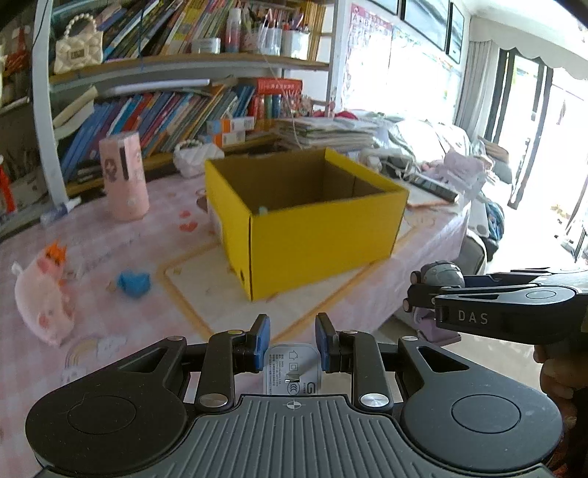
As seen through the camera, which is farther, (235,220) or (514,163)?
(514,163)

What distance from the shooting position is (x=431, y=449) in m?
0.040

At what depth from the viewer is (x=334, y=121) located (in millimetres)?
800

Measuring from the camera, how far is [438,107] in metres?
2.287

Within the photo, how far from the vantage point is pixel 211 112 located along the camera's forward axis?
2.375 ft

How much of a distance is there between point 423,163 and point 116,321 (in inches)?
75.51

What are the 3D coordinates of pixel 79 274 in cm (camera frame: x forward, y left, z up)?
(32.7, 33.3, -3.2)

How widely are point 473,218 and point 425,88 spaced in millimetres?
1535

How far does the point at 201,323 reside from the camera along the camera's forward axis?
0.291 m

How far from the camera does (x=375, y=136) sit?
82.7 centimetres

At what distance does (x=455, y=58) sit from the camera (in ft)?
6.798

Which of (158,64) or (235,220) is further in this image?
(158,64)

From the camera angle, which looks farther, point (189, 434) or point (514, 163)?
point (514, 163)

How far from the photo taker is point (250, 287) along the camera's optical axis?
312 mm

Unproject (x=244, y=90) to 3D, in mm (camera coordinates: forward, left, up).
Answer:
(772, 167, 531)

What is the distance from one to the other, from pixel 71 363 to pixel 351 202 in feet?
1.231

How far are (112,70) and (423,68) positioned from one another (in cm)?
233.5

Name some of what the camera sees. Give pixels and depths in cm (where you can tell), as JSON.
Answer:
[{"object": "pink-clothed table", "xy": [110, 235], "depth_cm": 41.5}, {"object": "yellow cardboard box", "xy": [312, 235], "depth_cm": 30.8}, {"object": "white power adapter", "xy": [292, 368], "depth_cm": 11.1}, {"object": "pink pig plush", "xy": [44, 298]}, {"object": "pink cylinder", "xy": [125, 176], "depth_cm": 40.5}]
